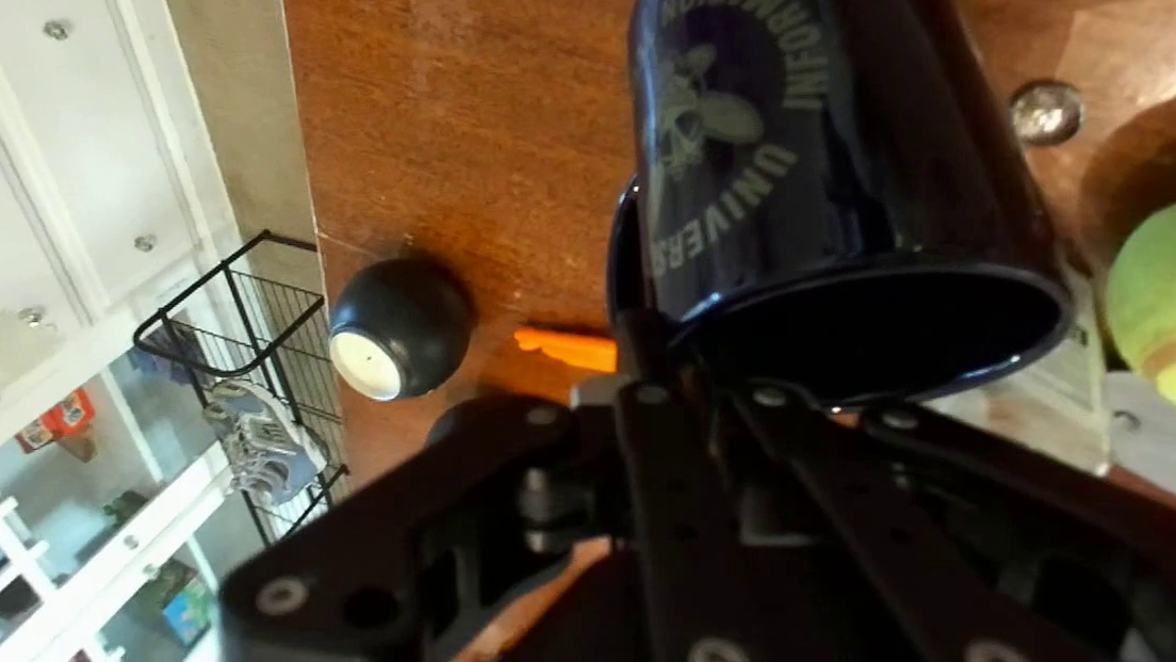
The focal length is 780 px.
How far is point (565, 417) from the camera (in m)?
0.121
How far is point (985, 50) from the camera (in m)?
0.225
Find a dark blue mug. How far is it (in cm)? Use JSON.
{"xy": [821, 109], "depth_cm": 14.2}
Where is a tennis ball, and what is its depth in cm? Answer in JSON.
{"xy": [1159, 305], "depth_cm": 19.7}
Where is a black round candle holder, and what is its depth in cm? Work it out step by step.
Pixel: (401, 327)
Endpoints: (350, 278), (450, 378)
Size in pixels = √((450 − 350)² + (378 − 278)²) = 141 px
Actual size ≈ 6.7 cm
Distance from the camera = focal length × actual size ÷ size in pixels = 780 × 6.7 ÷ 141 = 37.1 cm
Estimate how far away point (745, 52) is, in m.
0.156
